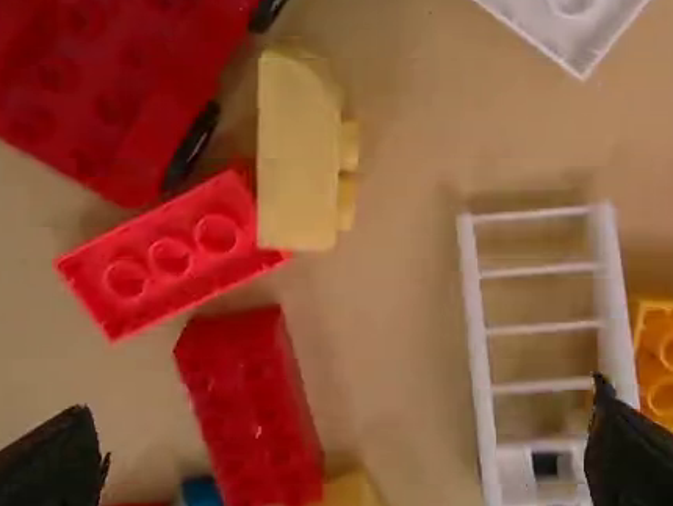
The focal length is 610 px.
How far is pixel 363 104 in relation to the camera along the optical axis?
0.17 meters

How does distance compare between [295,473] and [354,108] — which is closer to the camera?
[354,108]

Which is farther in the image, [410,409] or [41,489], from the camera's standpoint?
[410,409]

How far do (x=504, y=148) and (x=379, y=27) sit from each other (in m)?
0.05

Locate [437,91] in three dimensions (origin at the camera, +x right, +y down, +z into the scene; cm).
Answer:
(2.9, -4.6, 17.2)

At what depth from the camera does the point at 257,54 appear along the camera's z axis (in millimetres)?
169

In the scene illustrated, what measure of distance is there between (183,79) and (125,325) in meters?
0.08

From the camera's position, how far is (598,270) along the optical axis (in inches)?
6.74

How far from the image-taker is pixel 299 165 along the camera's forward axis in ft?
0.49

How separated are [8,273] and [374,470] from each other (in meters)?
0.14

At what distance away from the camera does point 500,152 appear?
179 mm

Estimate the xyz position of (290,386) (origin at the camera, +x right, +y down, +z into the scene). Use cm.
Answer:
(-1.4, 4.1, 19.4)

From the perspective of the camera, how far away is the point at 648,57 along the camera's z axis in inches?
6.54

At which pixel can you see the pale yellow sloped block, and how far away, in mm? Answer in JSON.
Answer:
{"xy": [299, 146], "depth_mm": 148}

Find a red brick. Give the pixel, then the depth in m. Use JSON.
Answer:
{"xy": [174, 253], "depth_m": 0.180}

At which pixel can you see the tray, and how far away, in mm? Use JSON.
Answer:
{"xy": [406, 146], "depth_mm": 179}

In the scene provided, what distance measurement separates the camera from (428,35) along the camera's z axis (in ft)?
0.55

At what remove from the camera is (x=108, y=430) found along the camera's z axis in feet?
0.74

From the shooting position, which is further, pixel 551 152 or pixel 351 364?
pixel 351 364

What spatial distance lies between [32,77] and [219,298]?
8.6 centimetres
